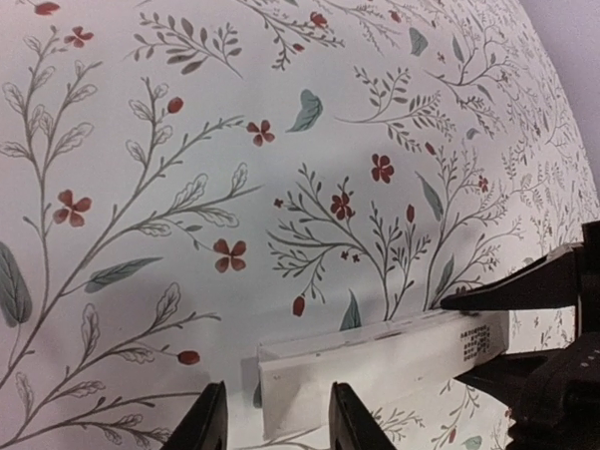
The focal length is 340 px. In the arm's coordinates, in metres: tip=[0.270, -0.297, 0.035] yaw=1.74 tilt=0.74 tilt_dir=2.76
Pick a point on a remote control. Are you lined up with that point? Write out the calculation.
Remote control: pixel (391, 359)
Spot straight below the gripper: (265, 391)
Error right in the image ≈ 0.050 m
Error up in the image ≈ 0.005 m
Image right, in the arm's axes = (cos(yaw), sin(yaw)) = (cos(1.74), sin(1.74)) = (-0.168, 0.986)
Image up, in the arm's axes = (-sin(yaw), cos(yaw)) = (-0.986, -0.168)
Move = error right · image right + error up · image up = 0.050 · (-0.168, 0.986) + 0.005 · (-0.986, -0.168) = (-0.013, 0.048) m
New position = tip + move = (0.270, -0.297) + (-0.013, 0.048) = (0.257, -0.249) m
Length of the move = √((-0.013)² + 0.048²) = 0.050 m
Lined up (within 0.02 m)? 0.050 ≥ 0.02, so no
